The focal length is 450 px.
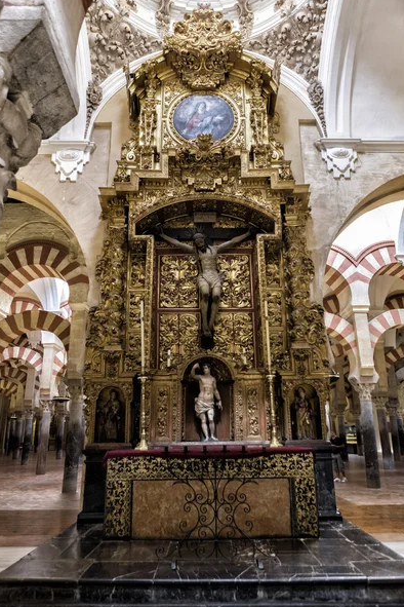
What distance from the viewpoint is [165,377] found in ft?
20.7

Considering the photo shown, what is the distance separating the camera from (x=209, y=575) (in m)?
3.30

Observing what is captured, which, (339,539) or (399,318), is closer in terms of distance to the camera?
(339,539)

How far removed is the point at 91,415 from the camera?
19.8 feet

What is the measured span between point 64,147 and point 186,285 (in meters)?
3.42

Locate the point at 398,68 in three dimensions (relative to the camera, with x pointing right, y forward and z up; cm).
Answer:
(353, 813, 422)

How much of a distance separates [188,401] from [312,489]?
242 centimetres

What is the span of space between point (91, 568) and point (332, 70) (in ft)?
27.9

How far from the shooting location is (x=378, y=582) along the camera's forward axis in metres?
3.21

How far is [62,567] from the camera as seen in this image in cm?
358

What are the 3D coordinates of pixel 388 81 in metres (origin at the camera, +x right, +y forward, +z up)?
(3.40, 8.27, 4.05)

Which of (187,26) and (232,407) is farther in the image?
(187,26)

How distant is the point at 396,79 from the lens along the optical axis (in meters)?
8.23

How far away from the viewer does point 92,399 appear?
6074 mm

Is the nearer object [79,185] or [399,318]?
[79,185]

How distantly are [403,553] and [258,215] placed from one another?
4692 millimetres

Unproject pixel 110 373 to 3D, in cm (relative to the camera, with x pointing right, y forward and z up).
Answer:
(-126, 617, -95)

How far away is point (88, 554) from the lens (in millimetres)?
4010

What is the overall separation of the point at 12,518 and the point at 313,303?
17.2 feet

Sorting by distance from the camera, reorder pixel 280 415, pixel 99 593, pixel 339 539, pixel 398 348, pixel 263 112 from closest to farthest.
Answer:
pixel 99 593 → pixel 339 539 → pixel 280 415 → pixel 263 112 → pixel 398 348

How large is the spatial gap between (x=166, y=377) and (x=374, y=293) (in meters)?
9.36

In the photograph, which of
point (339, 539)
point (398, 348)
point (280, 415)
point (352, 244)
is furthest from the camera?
point (398, 348)

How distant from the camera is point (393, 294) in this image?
631 inches
